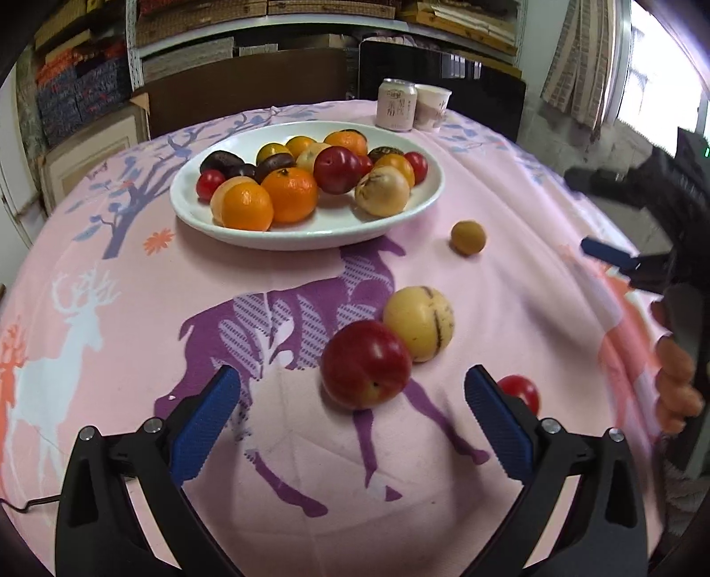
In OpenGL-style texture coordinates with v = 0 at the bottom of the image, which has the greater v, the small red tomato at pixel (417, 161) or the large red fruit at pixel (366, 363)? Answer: the small red tomato
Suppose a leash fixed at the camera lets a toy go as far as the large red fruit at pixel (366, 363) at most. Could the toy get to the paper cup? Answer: no
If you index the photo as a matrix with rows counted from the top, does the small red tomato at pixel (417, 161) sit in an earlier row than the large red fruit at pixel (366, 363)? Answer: yes
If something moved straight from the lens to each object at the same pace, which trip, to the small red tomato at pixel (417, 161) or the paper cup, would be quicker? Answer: the small red tomato
